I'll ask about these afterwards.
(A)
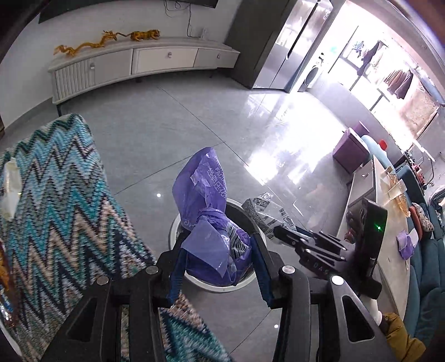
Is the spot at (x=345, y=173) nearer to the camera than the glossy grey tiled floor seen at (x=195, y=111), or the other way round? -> The glossy grey tiled floor seen at (x=195, y=111) is nearer.
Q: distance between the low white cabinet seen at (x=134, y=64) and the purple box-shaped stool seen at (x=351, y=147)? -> ~2038 millimeters
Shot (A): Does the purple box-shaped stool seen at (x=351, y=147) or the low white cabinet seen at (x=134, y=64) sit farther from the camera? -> The purple box-shaped stool, I'd say.
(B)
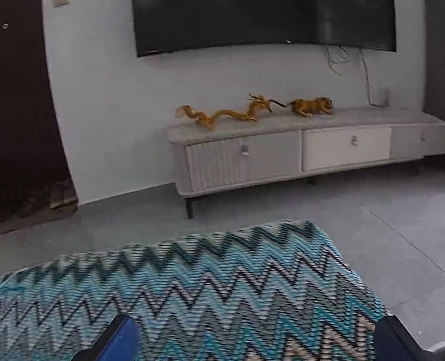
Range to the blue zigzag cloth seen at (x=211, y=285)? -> The camera is 376 millimeters from the blue zigzag cloth seen at (x=211, y=285).
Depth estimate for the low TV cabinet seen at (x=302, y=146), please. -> Its depth is about 1522 millimeters.
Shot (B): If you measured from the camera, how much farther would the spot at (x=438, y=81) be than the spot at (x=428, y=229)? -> The spot at (x=438, y=81) is 536 millimeters farther back.
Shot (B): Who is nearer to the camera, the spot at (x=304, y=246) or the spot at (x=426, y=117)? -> It's the spot at (x=304, y=246).
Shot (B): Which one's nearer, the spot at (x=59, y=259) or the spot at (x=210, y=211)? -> The nearer one is the spot at (x=59, y=259).
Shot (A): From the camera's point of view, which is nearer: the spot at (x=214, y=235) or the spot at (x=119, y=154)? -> The spot at (x=214, y=235) is closer to the camera.
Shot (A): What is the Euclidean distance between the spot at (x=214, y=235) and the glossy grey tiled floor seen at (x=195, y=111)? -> approx 1172 millimeters
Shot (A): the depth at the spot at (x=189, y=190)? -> About 133 millimeters.
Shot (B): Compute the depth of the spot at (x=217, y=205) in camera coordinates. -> Depth: 1589 millimeters.
